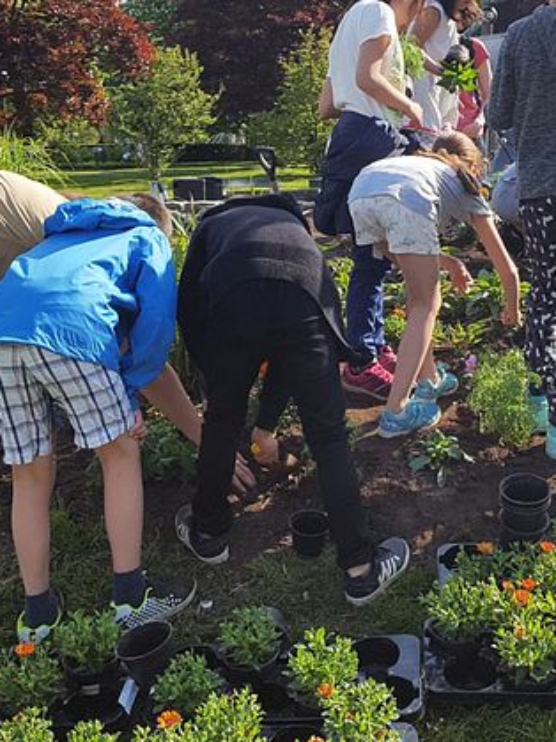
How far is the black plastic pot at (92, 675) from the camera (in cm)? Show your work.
Edge pixels: (65, 682), (120, 675)
Actual span ≈ 15.3 cm
Span in pixels = √((120 − 65)² + (682 − 675)²) = 55 px
Focal length ≈ 920 px
Distance from the camera = focal length × actual span / span in pixels = 920 × 15.3 / 55 = 255.9 cm
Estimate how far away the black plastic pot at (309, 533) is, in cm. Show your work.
Edge pixels: (309, 509), (309, 558)
Actual span ≈ 16.6 cm
Span in pixels = 558 − 509 = 49 px
Distance from the camera = focal length × actual span / span in pixels = 920 × 16.6 / 49 = 311.7 cm
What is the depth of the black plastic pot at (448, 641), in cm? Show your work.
Edge pixels: (422, 629), (483, 648)
Actual span ≈ 17.3 cm
Span in pixels = √((483 − 422)² + (648 − 629)²) = 64 px
Distance from the camera = focal length × actual span / span in pixels = 920 × 17.3 / 64 = 248.7 cm
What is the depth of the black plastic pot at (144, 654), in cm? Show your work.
Edge pixels: (145, 623), (145, 689)
Actual span ≈ 18.0 cm
Span in pixels = 689 − 623 = 66 px
Distance from the camera = focal length × actual span / span in pixels = 920 × 18.0 / 66 = 250.9 cm
